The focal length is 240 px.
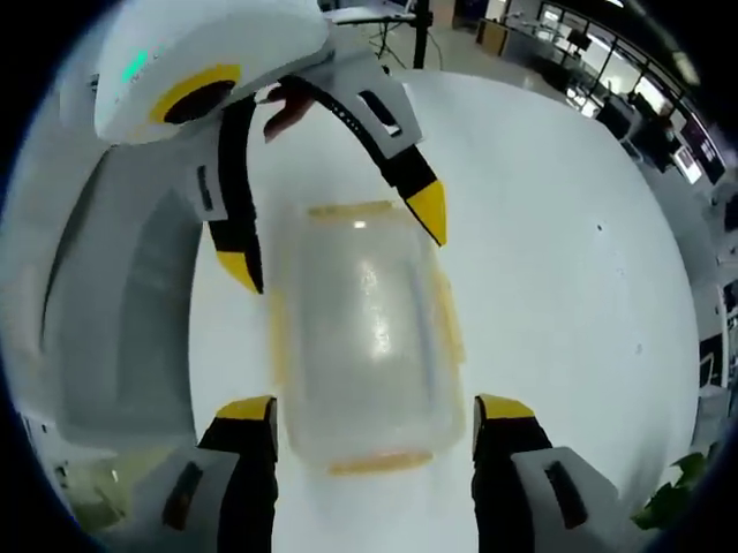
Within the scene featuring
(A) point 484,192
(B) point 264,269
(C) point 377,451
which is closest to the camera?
(C) point 377,451

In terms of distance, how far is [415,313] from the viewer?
0.725ft

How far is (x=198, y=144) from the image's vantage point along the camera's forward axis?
0.250 ft

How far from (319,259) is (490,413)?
203mm

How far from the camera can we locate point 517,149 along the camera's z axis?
12.30 inches

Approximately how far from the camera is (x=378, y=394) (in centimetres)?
19.7

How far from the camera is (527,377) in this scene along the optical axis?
0.197 m

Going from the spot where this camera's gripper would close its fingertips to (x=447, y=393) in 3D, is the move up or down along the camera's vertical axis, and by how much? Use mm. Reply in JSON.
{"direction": "down", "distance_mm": 43}

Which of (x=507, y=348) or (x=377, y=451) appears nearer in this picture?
(x=377, y=451)

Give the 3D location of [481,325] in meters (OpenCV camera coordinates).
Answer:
(0.104, 0.040, 0.216)

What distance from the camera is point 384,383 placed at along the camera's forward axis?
0.201 m

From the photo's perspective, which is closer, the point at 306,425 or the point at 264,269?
the point at 306,425

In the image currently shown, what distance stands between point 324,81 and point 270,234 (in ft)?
0.670

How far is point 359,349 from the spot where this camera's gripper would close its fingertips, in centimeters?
8.6

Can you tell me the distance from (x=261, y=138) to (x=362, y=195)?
0.222 metres

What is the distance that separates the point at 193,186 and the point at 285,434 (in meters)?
0.211

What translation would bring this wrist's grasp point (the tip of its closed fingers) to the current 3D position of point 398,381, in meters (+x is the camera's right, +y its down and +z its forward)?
(0.011, 0.031, 0.073)

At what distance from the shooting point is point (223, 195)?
9.9 centimetres

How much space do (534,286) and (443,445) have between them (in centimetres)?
19.1

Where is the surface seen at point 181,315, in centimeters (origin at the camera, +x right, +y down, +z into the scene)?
(-26.2, 4.3, 25.7)

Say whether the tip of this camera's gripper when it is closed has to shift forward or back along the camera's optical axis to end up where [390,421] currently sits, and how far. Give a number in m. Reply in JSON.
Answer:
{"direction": "forward", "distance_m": 0.062}

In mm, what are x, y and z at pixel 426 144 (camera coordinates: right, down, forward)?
(76, -198, 302)

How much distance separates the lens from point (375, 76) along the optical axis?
73 millimetres

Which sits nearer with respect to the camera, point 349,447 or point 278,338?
point 349,447

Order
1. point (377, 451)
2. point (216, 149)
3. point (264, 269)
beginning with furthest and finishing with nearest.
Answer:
1. point (264, 269)
2. point (377, 451)
3. point (216, 149)

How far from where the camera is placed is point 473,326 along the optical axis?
21.6 cm

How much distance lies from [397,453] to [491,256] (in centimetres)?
21.9
